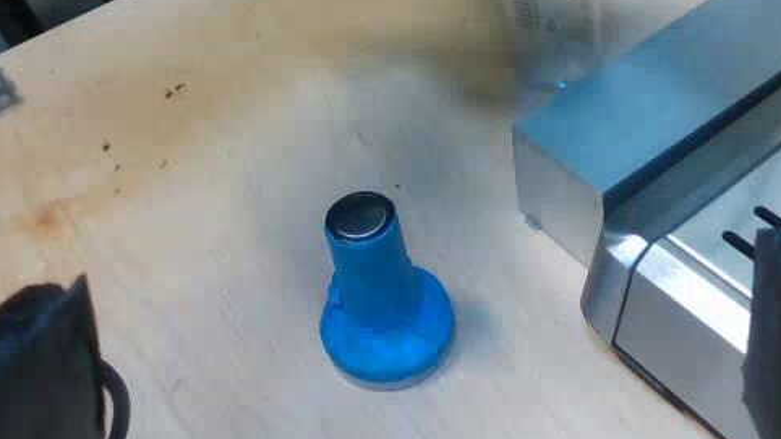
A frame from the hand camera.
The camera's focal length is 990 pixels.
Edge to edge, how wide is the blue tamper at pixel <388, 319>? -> 4.4 cm
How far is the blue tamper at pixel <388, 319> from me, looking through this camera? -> 35.8 cm
